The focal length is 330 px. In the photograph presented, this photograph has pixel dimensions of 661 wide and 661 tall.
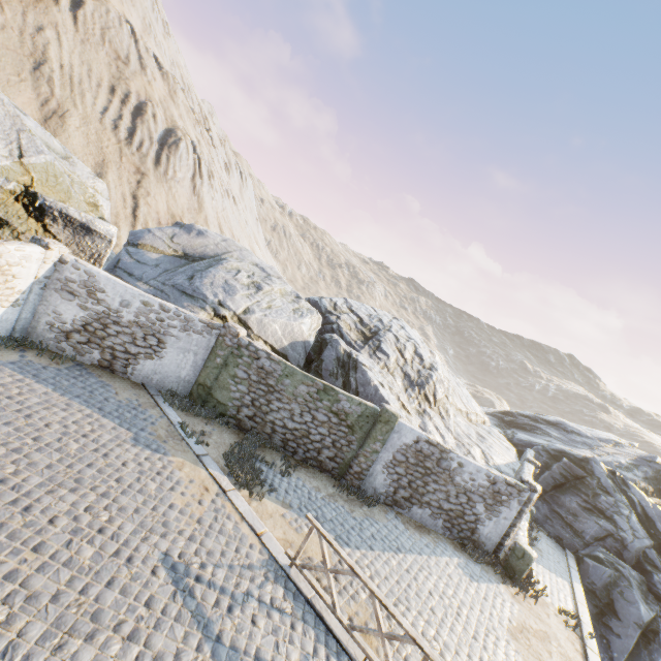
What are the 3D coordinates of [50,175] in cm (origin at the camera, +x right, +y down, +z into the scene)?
(-1015, -563, 1197)

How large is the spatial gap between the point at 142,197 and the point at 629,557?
40.5 m

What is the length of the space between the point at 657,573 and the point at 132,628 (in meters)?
22.1

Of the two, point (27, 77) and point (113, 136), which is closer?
point (27, 77)

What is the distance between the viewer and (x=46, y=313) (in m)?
10.4

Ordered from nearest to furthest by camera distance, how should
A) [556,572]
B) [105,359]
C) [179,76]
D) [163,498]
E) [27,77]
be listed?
[163,498], [105,359], [556,572], [27,77], [179,76]

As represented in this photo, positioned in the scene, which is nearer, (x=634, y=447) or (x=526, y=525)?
(x=526, y=525)

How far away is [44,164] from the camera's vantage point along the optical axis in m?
11.7

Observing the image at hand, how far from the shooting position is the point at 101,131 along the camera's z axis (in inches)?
1143

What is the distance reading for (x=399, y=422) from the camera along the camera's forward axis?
465 inches

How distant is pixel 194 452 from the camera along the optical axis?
9438mm

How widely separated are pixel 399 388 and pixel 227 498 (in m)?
11.5

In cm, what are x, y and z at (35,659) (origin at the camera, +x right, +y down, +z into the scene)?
(-374, 417, 419)

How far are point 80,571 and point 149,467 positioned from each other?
2.87 metres

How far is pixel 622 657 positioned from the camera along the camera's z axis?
13750 mm

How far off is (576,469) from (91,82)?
1940 inches

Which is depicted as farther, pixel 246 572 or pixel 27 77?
pixel 27 77

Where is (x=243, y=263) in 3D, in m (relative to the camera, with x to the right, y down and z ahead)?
(-4.37, -3.34, 16.56)

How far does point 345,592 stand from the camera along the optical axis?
7562mm

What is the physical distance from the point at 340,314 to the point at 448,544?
12.9 meters

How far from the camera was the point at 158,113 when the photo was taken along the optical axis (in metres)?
35.6

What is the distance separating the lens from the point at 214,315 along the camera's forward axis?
41.3 ft

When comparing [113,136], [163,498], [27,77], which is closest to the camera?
[163,498]
